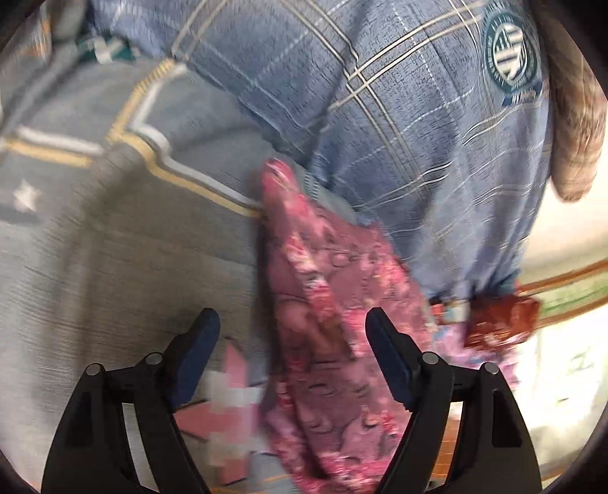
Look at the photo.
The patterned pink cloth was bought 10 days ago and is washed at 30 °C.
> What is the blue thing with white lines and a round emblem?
It is a piece of blue fabric that looks like denim.
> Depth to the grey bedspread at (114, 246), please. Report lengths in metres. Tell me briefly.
Approximately 0.088m.
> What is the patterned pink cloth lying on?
A grey fabric surface
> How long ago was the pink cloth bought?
10 days ago
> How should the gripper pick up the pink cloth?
Pinch a loose fold gently and lift it slowly so it doesn't snag.
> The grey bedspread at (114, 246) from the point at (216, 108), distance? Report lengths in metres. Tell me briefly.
Approximately 0.128m.
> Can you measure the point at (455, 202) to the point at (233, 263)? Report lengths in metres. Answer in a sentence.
The distance is about 0.338m.
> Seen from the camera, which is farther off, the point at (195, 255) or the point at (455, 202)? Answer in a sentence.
I think the point at (455, 202).
